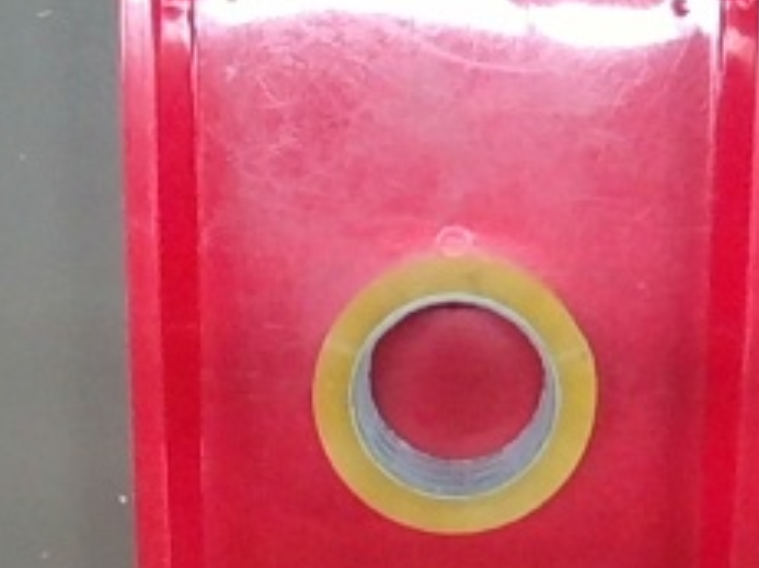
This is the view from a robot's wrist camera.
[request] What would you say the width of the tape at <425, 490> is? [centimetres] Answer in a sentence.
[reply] The tape at <425, 490> is roughly 11.1cm across.
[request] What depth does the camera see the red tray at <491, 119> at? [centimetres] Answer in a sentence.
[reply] Judging by eye, the red tray at <491, 119> is 53.2cm from the camera.
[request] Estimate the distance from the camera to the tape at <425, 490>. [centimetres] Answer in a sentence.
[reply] In camera coordinates, the tape at <425, 490> has a depth of 50.9cm.
